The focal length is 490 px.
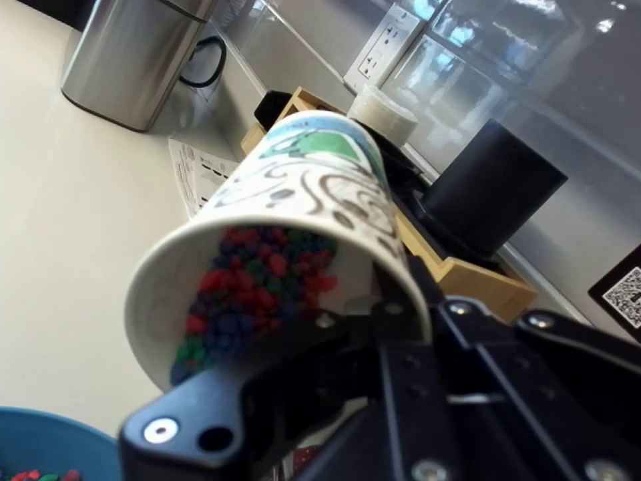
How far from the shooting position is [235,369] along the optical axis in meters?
0.10

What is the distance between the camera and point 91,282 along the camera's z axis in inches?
15.33

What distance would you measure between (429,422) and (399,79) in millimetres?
561

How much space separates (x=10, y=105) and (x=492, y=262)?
0.51 m

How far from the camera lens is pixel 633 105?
388 millimetres

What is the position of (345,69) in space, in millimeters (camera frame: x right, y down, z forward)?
(34, -233, 670)

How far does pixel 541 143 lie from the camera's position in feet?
1.44

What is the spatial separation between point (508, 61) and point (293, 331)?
457 millimetres

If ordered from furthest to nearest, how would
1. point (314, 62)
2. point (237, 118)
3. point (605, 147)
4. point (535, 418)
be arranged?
point (237, 118) → point (314, 62) → point (605, 147) → point (535, 418)

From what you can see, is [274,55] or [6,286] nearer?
[6,286]

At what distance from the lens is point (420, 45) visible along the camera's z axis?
57.5 cm

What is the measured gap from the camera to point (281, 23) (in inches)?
33.75

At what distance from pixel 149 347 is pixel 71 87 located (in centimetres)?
57.4

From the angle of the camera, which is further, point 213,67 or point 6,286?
point 213,67

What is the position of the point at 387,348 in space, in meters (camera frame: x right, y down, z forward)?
(0.014, 0.022, 0.102)

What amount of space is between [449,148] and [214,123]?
490 mm

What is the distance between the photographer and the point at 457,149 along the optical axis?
1.659 ft

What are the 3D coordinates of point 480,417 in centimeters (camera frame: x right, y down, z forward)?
(2.9, 3.3, 9.1)

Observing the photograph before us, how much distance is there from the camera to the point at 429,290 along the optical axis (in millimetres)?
141

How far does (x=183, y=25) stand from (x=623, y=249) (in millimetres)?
535

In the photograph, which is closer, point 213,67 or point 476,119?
point 476,119

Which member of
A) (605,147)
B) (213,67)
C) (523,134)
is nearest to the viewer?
(605,147)

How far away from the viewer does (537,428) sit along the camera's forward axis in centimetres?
7.8
